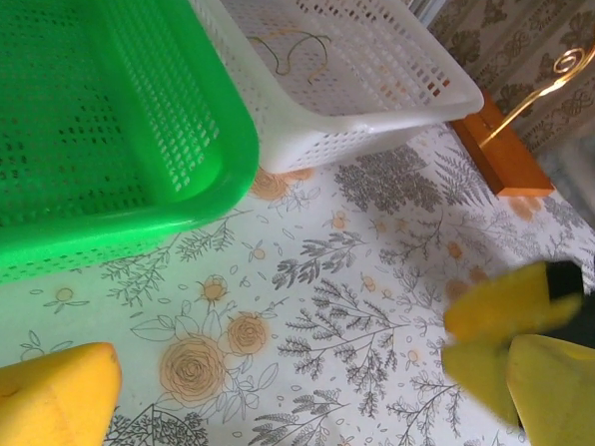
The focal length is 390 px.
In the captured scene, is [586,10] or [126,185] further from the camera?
[586,10]

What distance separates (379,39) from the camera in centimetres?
46.1

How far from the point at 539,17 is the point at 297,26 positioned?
408 mm

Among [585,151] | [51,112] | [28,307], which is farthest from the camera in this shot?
[51,112]

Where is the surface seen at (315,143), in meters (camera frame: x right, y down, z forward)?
(0.014, -0.062, 0.302)

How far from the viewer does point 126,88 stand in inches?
12.82

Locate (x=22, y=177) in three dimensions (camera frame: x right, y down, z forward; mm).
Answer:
(-182, -30, 258)

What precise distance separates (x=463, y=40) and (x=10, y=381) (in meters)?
0.821

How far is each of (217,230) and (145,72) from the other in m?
0.140

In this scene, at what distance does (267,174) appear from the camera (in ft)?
1.165

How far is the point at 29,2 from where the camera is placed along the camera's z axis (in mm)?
345

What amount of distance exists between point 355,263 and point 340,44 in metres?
0.318

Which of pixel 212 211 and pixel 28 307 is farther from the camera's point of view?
pixel 28 307

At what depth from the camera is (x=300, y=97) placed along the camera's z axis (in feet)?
1.415

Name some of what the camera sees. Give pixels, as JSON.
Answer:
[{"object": "yellowish-tan cord", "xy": [294, 45]}]

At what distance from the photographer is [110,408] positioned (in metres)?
0.094

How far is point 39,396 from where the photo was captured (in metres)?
0.071

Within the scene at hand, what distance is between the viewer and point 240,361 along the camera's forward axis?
25.5 centimetres
